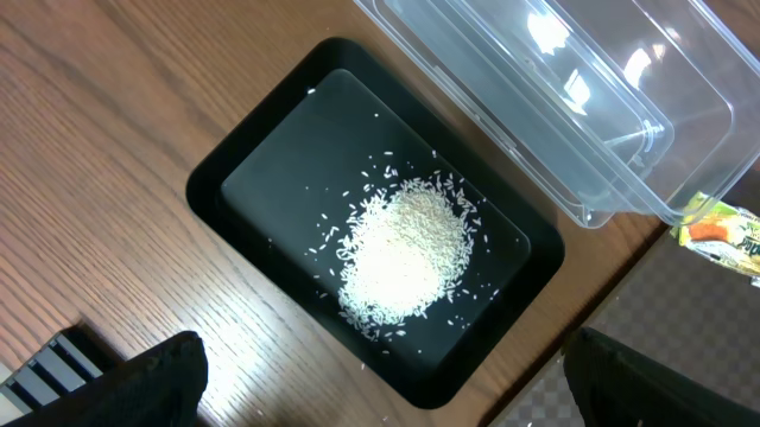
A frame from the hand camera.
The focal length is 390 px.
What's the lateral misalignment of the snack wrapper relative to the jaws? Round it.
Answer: 32 cm to the right
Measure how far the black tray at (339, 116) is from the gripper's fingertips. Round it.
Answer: ~28 cm
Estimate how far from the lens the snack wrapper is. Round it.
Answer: ~36 cm
